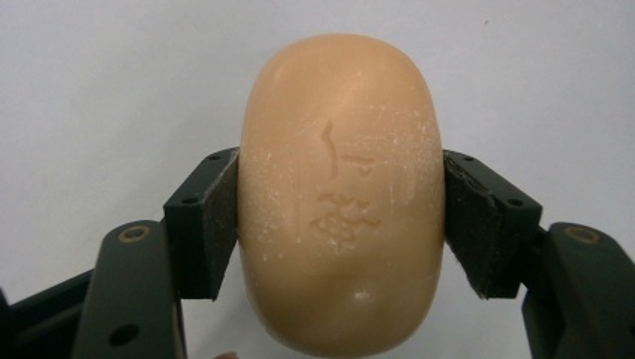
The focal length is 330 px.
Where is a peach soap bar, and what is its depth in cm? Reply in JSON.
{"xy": [342, 190], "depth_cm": 7.7}
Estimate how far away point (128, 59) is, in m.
0.15
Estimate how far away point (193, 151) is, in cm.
14.7
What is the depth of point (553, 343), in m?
0.06
